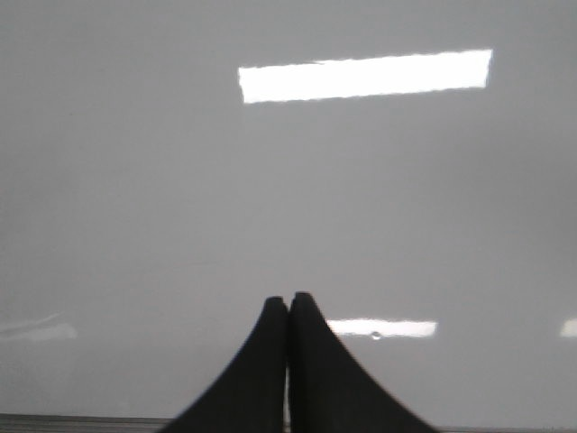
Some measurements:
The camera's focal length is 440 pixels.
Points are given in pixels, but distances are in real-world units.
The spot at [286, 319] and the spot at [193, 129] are 23.2 cm apart.
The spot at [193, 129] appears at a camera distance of 30.7 cm.
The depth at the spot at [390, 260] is 27.1 cm.
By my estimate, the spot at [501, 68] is 30.0 cm from the camera.
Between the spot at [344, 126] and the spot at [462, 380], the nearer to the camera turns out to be the spot at [462, 380].
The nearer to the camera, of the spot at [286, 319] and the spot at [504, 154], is the spot at [286, 319].
